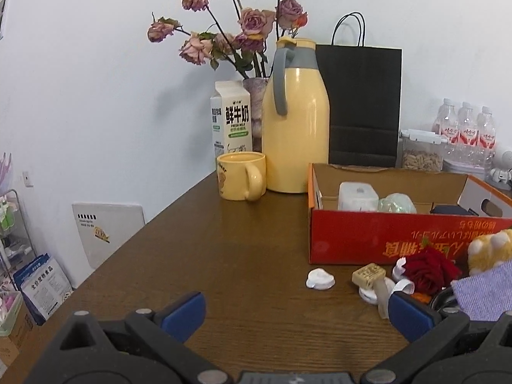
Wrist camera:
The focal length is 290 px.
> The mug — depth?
20.2 inches.
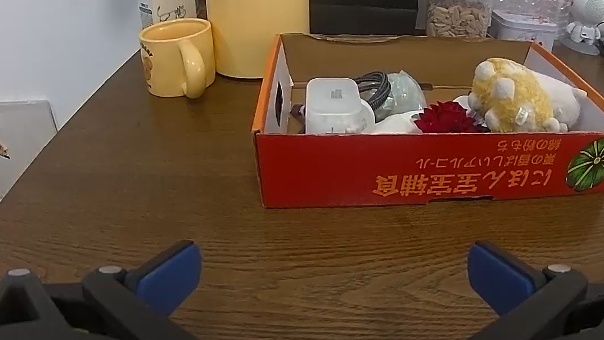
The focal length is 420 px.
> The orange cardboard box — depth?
12.4 inches.
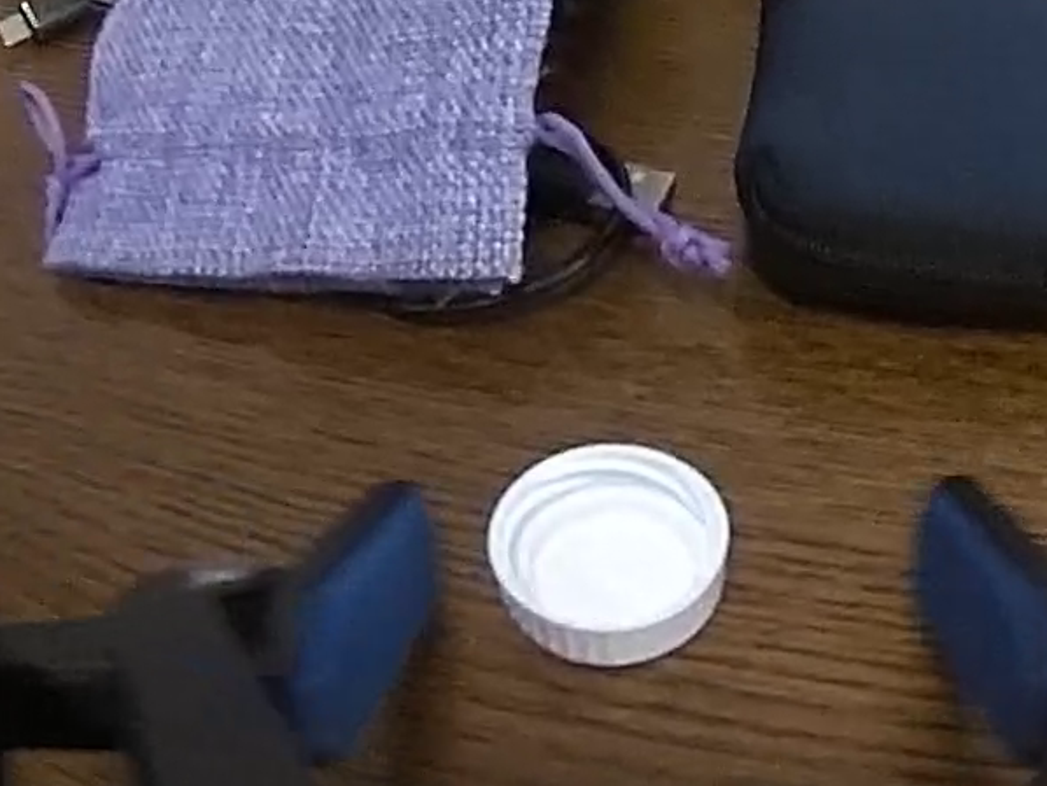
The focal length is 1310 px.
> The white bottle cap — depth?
6.2 inches.
